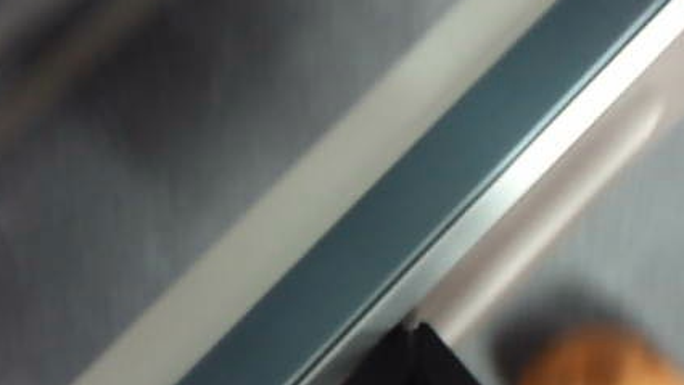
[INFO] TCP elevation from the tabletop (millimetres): 151
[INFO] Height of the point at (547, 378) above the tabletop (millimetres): 32
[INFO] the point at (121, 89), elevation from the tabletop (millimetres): 0
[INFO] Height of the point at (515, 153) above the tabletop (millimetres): 130
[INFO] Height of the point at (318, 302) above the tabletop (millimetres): 120
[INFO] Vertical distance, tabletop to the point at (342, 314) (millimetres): 126
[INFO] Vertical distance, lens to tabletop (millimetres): 273
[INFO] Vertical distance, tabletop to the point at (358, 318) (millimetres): 128
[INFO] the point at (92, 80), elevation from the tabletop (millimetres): 0
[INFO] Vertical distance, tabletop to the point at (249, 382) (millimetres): 122
